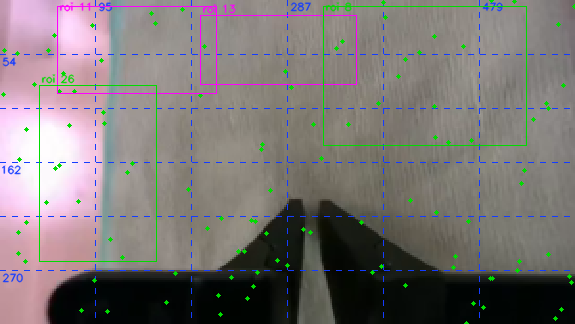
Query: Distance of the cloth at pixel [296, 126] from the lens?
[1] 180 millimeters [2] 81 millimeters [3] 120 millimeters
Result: 3
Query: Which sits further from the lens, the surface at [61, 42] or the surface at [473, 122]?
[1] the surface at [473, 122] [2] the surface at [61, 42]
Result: 2
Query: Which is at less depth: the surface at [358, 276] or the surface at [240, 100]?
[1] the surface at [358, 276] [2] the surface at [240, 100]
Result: 1
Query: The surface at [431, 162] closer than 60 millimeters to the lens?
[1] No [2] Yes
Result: 1
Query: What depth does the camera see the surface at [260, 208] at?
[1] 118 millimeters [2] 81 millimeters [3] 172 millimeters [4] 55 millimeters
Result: 1
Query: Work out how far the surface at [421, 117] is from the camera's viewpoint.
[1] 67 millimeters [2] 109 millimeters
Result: 2
